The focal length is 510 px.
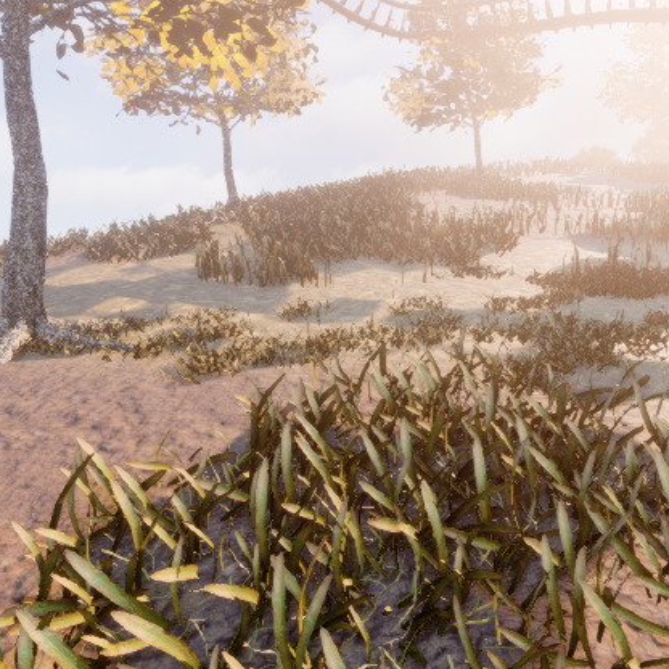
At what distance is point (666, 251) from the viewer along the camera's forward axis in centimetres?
1552

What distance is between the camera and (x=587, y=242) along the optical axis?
17.9 m

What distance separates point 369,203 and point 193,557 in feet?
74.2

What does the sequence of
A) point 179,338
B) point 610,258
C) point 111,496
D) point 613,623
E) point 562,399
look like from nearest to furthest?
point 613,623
point 111,496
point 562,399
point 179,338
point 610,258

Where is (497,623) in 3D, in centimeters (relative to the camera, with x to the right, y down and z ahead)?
(104, 180, 325)

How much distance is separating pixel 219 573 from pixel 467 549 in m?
1.87

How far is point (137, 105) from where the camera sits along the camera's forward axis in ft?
86.7

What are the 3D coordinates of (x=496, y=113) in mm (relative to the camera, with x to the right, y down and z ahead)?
(10394, -14165, 31327)

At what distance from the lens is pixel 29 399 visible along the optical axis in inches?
326

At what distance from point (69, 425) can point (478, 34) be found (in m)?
27.1

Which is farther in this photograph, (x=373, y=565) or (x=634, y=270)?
(x=634, y=270)

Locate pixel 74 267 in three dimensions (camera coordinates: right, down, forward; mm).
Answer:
(-9962, -2664, 20772)

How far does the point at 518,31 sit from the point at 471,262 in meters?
16.8

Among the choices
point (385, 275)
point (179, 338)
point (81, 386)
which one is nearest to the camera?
point (81, 386)

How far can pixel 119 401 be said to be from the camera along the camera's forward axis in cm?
791

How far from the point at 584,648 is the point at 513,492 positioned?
1641 millimetres

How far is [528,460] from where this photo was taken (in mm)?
4516

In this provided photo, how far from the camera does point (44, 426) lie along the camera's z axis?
7.18m

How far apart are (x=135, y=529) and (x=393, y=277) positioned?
12.5m

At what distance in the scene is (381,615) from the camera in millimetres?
3543

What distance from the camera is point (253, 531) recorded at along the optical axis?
15.0ft

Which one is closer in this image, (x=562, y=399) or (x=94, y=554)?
(x=94, y=554)
